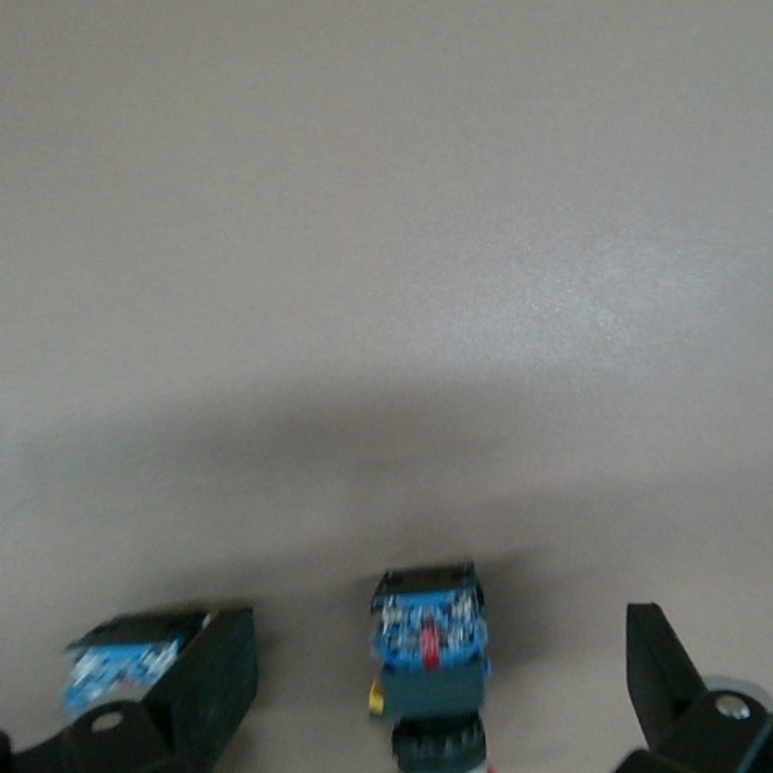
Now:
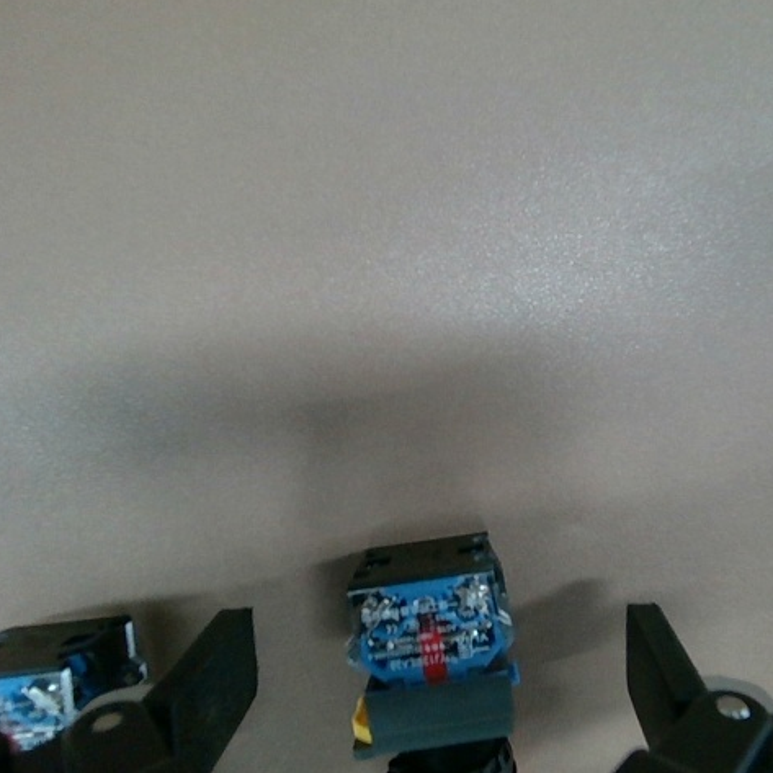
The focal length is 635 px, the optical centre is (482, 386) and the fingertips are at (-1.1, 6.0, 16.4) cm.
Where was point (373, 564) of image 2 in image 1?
[389, 583]
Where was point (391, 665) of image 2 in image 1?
[400, 655]
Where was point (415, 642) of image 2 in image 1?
[418, 638]
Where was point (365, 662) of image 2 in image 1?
[382, 652]
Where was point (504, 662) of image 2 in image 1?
[480, 658]
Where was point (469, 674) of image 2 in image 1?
[455, 664]
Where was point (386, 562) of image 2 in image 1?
[399, 581]
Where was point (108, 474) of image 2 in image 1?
[187, 497]
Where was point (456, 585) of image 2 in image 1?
[449, 598]
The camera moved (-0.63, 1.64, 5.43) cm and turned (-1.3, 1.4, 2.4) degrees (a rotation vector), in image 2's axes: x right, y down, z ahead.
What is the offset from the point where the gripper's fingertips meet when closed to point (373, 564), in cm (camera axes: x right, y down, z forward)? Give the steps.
Same point in image 1: (389, 583)
Lens distortion: small, but there's too little parallax to triangulate reliably
Estimated depth ≈ 15.9 cm
Right of the camera = (x - centre x) × depth / focal length = (373 - 482) × 15.9 / 635 = -2.7 cm
Down from the camera = (y - centre y) × depth / focal length = (564 - 386) × 15.9 / 635 = 4.5 cm
From the fingertips = (right, down, depth) - fingertips = (-2.7, 4.5, 15.9) - (-1.1, 6.0, 16.4) = (-1.6, -1.5, -0.5) cm
Between the fingers? maybe
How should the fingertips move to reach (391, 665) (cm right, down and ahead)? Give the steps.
Same point in image 1: (400, 655)
Lens distortion: small
Without the rotation = (400, 655) rotated by (1.3, -1.4, -2.4) degrees = (396, 642)
Parallax in y = 642 - 665 = -23 px
Pixels from centre = 642 - 386 = 256 px
Depth = (focal length × move down - pixels from centre × move ahead) / parallax = (635 × 1.64 - 256 × 5.43) / (-23) = (1041.4 - 1390.08) / (-23) = -348.68 / (-23) = 15.2 cm
Right of the camera = (x - centre x) × depth / focal length = (391 - 482) × 15.2 / 635 = -2.2 cm
Down from the camera = (y - centre y) × depth / focal length = (665 - 386) × 15.2 / 635 = 6.7 cm
From the fingertips = (right, down, depth) - fingertips = (-2.2, 6.7, 15.2) - (-1.1, 6.0, 16.4) = (-1.1, 0.7, -1.2) cm
Between the fingers? yes
